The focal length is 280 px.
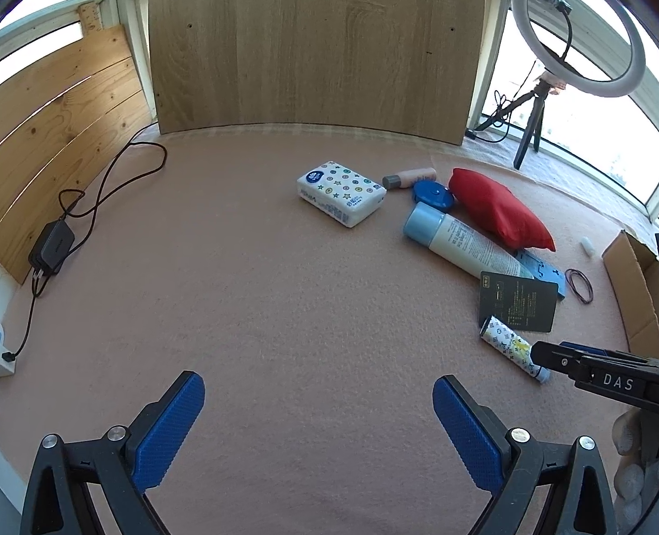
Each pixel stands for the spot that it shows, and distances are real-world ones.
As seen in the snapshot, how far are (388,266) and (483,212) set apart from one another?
0.116m

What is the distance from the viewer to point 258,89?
371 millimetres

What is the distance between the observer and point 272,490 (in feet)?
0.425

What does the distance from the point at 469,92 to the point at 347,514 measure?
0.533 meters

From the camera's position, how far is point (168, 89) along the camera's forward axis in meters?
0.357

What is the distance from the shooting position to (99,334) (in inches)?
7.18

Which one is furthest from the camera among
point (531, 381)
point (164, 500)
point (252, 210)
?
point (252, 210)

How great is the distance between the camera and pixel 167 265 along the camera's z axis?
0.757 feet

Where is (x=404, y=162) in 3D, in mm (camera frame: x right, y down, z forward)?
(101, -143, 349)

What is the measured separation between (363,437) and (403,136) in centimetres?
41.7

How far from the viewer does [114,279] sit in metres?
0.218

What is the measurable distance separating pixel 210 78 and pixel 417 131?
13.85 inches

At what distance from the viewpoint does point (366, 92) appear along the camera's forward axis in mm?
369

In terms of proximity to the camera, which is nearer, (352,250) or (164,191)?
(352,250)

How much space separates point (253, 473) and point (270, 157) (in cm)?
34.7

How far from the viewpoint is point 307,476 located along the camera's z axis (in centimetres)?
13.7

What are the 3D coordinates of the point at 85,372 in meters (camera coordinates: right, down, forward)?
(-0.214, 0.086, 0.159)

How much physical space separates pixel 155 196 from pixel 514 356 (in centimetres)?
41.9

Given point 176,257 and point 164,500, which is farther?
point 176,257

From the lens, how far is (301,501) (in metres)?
0.126

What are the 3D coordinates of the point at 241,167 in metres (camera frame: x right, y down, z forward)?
(-0.111, -0.129, 0.327)

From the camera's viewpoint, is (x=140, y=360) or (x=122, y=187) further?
(x=122, y=187)

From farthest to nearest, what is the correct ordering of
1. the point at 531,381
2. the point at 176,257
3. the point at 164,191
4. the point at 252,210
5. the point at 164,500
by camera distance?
the point at 164,191
the point at 252,210
the point at 176,257
the point at 531,381
the point at 164,500
